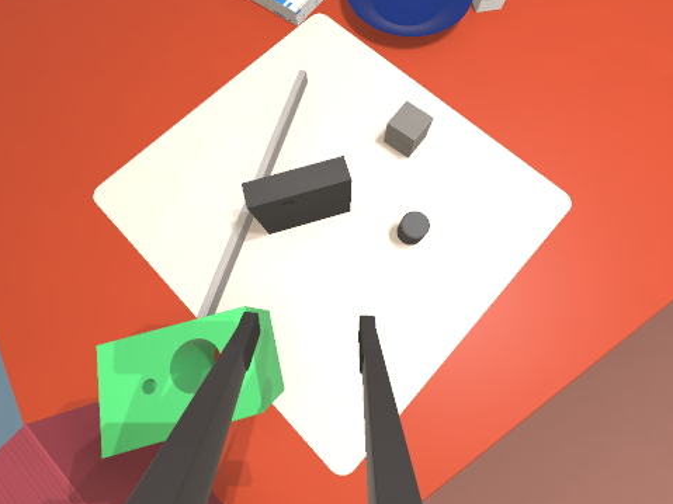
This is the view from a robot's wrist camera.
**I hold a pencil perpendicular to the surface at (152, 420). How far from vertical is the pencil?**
Approximately 0 degrees.

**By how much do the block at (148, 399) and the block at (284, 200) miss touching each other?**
Approximately 0.08 m.

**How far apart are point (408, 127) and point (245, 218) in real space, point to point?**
Approximately 0.19 m.

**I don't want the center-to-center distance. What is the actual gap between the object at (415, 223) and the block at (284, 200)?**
Approximately 0.05 m.

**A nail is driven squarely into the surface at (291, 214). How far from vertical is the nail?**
Approximately 90 degrees.

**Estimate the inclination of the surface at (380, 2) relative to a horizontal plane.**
Approximately 2 degrees.

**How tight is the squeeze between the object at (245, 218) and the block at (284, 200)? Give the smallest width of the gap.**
Approximately 0.01 m.

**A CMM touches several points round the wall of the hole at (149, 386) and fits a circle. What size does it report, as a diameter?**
Approximately 0.01 m.

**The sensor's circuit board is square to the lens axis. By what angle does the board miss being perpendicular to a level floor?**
Approximately 77 degrees.

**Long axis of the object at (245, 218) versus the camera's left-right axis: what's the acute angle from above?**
Approximately 73 degrees.

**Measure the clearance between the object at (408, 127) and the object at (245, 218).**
Approximately 0.11 m.

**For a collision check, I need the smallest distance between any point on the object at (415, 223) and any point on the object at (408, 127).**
Approximately 0.07 m.

